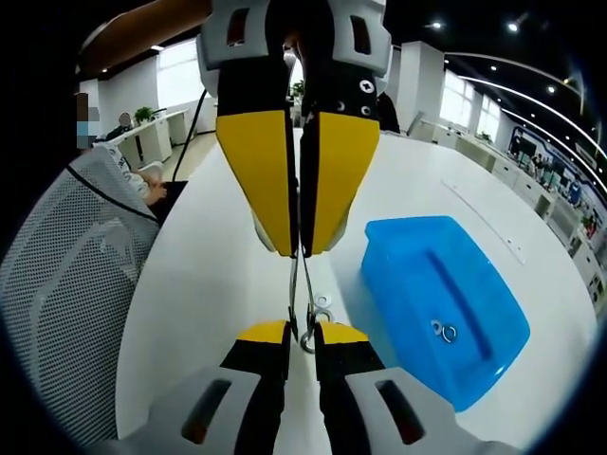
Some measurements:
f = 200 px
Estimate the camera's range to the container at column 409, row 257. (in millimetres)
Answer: 206
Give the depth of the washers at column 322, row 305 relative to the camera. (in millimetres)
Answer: 164
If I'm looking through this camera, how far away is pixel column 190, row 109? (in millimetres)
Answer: 3134
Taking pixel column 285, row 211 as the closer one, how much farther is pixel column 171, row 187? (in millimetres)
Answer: 659
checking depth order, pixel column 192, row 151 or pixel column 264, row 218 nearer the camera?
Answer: pixel column 264, row 218
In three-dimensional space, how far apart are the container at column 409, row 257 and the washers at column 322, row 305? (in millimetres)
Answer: 116
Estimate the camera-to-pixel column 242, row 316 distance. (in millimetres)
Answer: 151
